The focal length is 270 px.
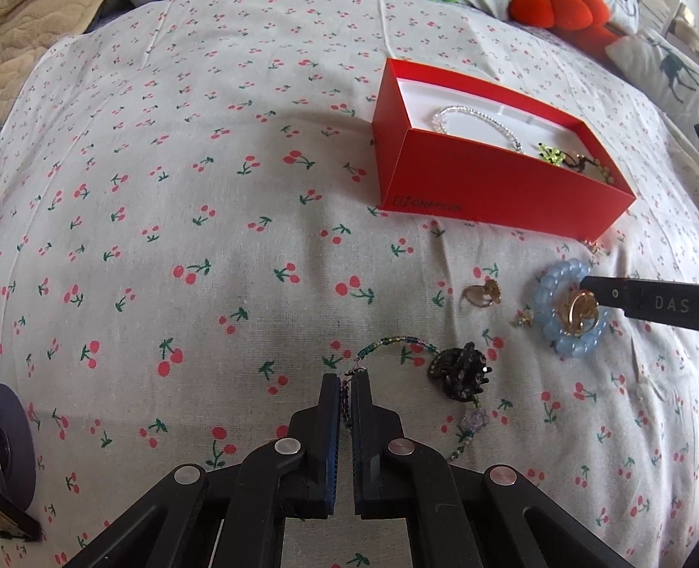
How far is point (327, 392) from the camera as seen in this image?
0.10m

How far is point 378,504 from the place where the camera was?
0.06 m

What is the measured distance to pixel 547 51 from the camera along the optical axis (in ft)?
1.13

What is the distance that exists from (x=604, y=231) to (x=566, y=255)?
50 mm

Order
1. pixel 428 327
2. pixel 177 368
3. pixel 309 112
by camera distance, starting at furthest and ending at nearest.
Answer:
pixel 309 112
pixel 428 327
pixel 177 368

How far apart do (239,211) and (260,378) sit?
0.09 metres

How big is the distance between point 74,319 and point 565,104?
0.55 m

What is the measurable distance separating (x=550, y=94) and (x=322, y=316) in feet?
1.43

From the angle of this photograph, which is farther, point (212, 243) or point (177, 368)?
point (212, 243)

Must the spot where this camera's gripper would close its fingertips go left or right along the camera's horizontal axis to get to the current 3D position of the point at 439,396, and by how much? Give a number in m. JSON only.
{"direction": "right", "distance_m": 0.039}

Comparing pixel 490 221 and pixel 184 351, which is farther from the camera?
pixel 490 221

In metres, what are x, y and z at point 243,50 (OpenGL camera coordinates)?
(-0.111, 0.254, -0.250)

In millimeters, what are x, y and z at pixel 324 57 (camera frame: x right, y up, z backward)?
(-25, 231, -252)

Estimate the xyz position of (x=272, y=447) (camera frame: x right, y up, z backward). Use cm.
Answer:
(-2.0, -4.0, -7.5)

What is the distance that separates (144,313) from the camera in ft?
0.43

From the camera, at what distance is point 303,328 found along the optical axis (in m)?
0.14

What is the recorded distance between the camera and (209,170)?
17.1 cm

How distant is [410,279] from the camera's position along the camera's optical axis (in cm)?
15.7

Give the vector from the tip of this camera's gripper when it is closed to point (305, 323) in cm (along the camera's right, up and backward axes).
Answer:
(-1.9, 2.2, -1.0)

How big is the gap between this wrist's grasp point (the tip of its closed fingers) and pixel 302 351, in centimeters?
2.3

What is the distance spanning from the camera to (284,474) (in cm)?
6.8

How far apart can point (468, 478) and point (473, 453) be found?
0.06m

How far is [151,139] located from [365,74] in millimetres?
191

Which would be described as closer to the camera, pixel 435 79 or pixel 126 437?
pixel 126 437

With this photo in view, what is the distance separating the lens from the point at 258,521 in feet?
0.17

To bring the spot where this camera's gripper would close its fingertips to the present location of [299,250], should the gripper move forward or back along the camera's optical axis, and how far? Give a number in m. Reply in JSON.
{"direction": "forward", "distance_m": 0.025}

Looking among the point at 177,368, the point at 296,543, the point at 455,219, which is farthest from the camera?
the point at 455,219
